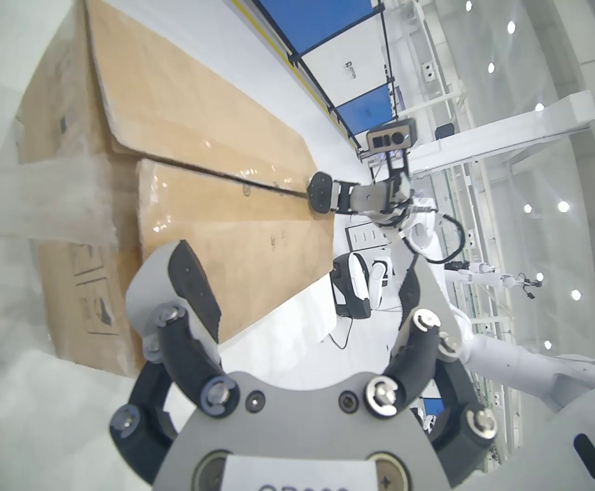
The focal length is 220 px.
true distance point (x=366, y=326) to point (x=383, y=283) (cm) ... 133.1
real distance point (x=300, y=345) to point (x=98, y=429) (cm) ... 41.3
Euclidean distance point (x=320, y=203) to point (x=419, y=363) (cm) ... 26.3
depth of point (x=383, y=283) (cm) ... 234.1
